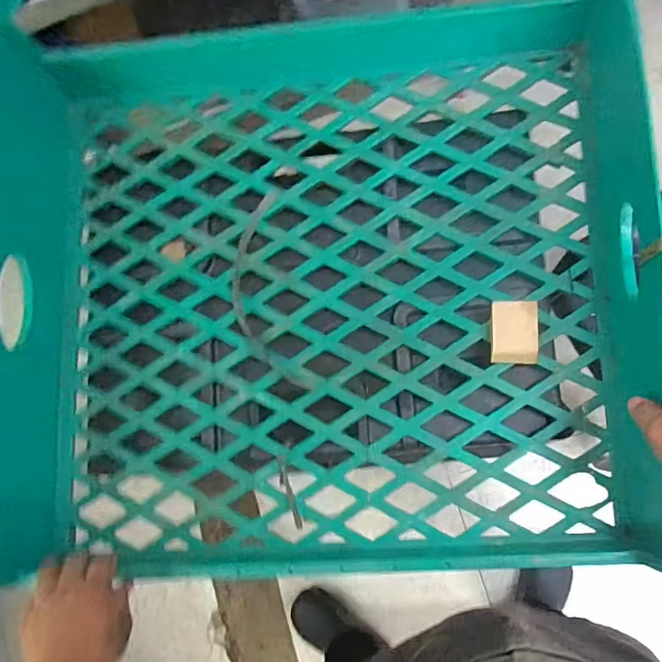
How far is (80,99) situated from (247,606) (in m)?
1.031

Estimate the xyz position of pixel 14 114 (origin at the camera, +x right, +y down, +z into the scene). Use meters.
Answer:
(-0.368, -0.249, 0.750)

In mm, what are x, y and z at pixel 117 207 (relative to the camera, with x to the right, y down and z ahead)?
(-276, -155, 794)

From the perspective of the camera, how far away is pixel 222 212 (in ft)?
2.439

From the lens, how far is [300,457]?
0.620 metres

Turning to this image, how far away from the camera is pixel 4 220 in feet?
2.315

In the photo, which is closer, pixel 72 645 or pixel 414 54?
pixel 72 645

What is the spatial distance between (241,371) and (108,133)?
39.4 cm

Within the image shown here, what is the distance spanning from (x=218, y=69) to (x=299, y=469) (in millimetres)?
540

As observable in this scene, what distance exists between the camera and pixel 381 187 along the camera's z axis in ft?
2.292

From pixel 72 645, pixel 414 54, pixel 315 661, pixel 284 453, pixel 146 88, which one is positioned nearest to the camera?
pixel 72 645

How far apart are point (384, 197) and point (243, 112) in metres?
0.229

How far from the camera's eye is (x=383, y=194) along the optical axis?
69.6 centimetres

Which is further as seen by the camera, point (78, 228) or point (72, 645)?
point (78, 228)

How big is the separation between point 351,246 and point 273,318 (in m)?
0.137

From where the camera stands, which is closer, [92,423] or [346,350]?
[346,350]

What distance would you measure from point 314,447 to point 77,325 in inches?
14.41

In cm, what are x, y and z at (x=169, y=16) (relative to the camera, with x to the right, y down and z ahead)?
(-31.0, -63.4, 126.2)

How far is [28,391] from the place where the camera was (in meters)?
0.680

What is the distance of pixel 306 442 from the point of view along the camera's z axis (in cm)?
62.4

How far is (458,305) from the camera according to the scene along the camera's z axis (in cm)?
62.3

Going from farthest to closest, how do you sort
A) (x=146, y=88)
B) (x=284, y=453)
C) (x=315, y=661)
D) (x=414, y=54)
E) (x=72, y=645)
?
1. (x=315, y=661)
2. (x=146, y=88)
3. (x=414, y=54)
4. (x=284, y=453)
5. (x=72, y=645)

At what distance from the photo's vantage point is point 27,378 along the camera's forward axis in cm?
68.3
